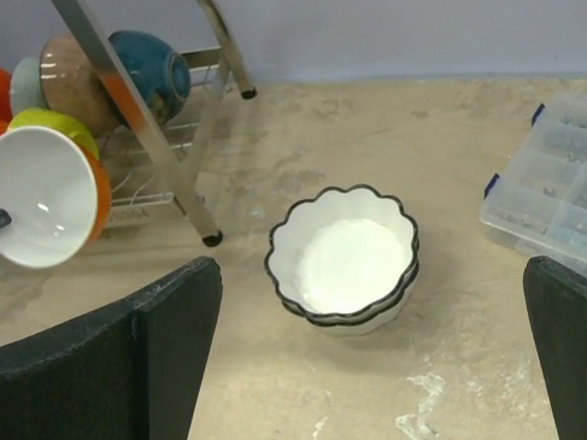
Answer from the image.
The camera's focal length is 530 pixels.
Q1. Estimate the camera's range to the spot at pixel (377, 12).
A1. Somewhere near 67.4 centimeters.

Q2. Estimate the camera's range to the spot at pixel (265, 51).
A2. Somewhere near 77.7 centimeters.

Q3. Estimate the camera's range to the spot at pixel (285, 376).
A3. Somewhere near 48.5 centimeters.

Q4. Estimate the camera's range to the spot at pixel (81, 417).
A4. Somewhere near 8.7 centimeters.

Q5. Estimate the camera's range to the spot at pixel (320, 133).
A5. Somewhere near 68.2 centimeters.

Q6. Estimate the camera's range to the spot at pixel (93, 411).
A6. Somewhere near 9.0 centimeters.

